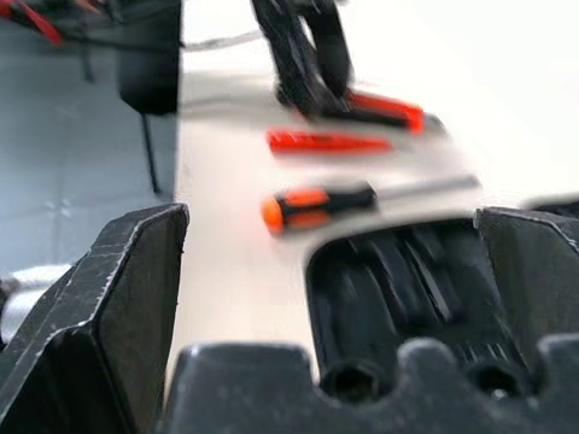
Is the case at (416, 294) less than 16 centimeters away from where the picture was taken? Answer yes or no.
No

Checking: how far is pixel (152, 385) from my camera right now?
The depth is 7.6 centimeters.

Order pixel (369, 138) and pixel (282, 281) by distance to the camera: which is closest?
Pretty sure it's pixel (282, 281).

